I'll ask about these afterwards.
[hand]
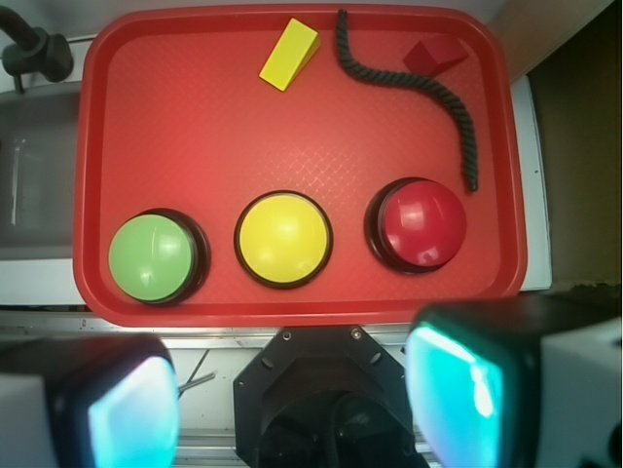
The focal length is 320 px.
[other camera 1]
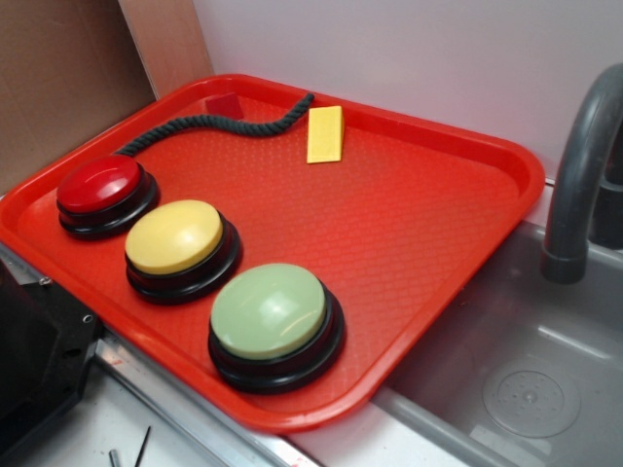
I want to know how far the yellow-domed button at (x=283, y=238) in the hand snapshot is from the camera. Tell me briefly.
Its depth is about 0.262 meters.
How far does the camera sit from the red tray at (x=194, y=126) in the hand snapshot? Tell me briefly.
0.301 meters, roughly.
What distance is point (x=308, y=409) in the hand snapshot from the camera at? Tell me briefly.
Estimated at 0.197 meters.
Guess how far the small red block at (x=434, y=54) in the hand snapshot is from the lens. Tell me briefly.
It's about 0.293 meters away.
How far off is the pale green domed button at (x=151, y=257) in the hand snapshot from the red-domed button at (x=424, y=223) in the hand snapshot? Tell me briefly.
Close to 0.225 meters.
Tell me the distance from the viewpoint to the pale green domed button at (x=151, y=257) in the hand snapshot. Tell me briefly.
Somewhere near 0.257 meters.
